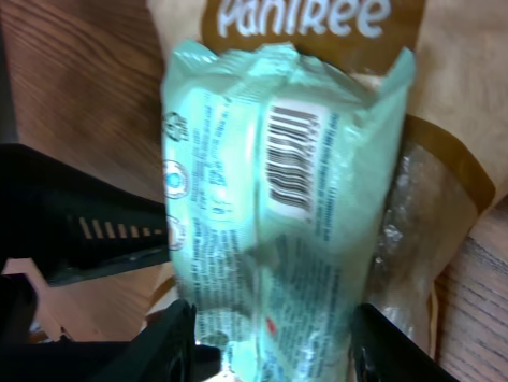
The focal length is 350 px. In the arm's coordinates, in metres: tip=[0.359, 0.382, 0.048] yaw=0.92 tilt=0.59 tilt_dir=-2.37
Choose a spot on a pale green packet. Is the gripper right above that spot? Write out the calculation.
Pale green packet: at (281, 136)
Where the gripper would land: (296, 305)
Error right in the image: about -0.005 m
Error up in the image: about 0.049 m
Image right, in the arm's axes = (cos(yaw), sin(yaw)) = (cos(0.92), sin(0.92)) = (0.606, 0.796)
Image up, in the arm's axes = (-sin(yaw), cos(yaw)) = (-0.796, 0.606)
Move = error right * image right + error up * image up = -0.005 * (0.606, 0.796) + 0.049 * (-0.796, 0.606) = (-0.042, 0.026) m
New position = tip + move = (0.359, 0.382) + (-0.042, 0.026) = (0.317, 0.408) m
Distance to move = sqrt((-0.042)^2 + 0.026^2) = 0.049 m
Lined up (within 0.02 m)? 0.049 >= 0.02, so no
